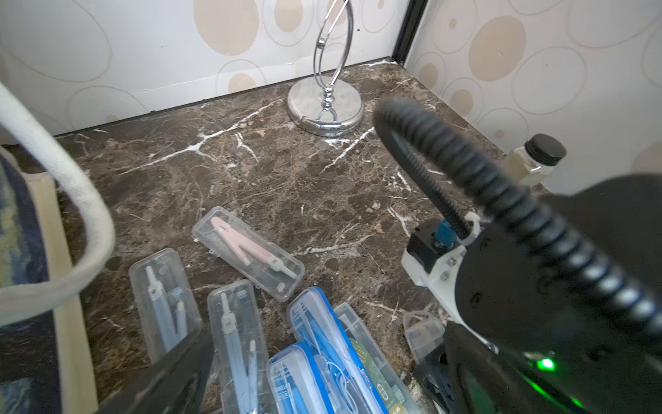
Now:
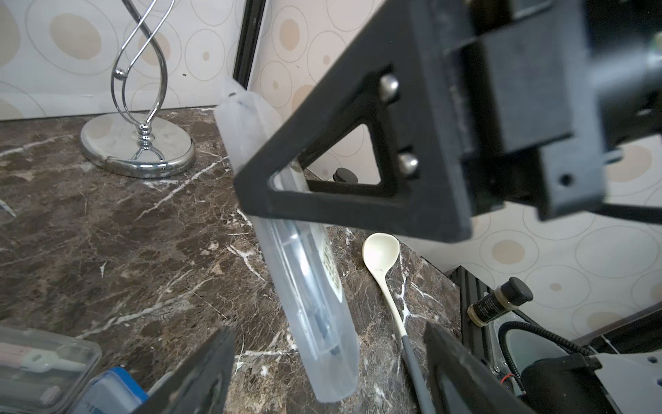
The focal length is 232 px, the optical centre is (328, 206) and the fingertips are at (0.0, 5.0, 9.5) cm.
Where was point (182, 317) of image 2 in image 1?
[352, 261]
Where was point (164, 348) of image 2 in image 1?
[340, 282]
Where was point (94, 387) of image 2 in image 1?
[306, 295]
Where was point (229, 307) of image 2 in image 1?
[387, 264]
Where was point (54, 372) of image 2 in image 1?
[281, 273]
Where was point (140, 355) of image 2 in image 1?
[325, 280]
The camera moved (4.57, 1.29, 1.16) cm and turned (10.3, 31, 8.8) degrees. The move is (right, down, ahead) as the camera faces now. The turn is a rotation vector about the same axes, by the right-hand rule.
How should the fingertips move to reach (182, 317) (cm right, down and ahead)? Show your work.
Match in image 1: (352, 261)
Lens distortion: small
Without the rotation = (352, 261) rotated by (-10.3, -31, -8.8) degrees = (231, 321)
Shift in x = 231 - 182 = 49 px
Pixels from centre = 231 - 328 = -97 px
Depth = (focal length × move right - pixels from centre × move ahead) / shift = (232 × 4.57 - (-97) × 1.16) / 49 = (1060.24 - (-112.52)) / 49 = 1172.76 / 49 = 23.9 cm
Right of the camera ≈ -15.0 cm
Down from the camera ≈ 10.7 cm
Offset = (right, down, depth) - fingertips = (-15.0, 10.7, 23.9) - (0.0, 5.0, 9.5) = (-15.0, 5.7, 14.4) cm
Between the fingers? no
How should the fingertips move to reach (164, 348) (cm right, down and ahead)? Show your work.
Match in image 1: (340, 282)
Lens distortion: small
Without the rotation = (340, 282) rotated by (-10.3, -31, -8.8) degrees = (219, 353)
Shift in x = 219 - 164 = 55 px
Pixels from centre = 219 - 328 = -109 px
Depth = (focal length × move right - pixels from centre × move ahead) / shift = (232 × 4.57 - (-109) × 1.16) / 55 = (1060.24 - (-126.44)) / 55 = 1186.68 / 55 = 21.6 cm
Right of the camera ≈ -15.2 cm
Down from the camera ≈ 12.4 cm
Offset = (right, down, depth) - fingertips = (-15.2, 12.4, 21.6) - (0.0, 5.0, 9.5) = (-15.2, 7.4, 12.1) cm
Between the fingers? no
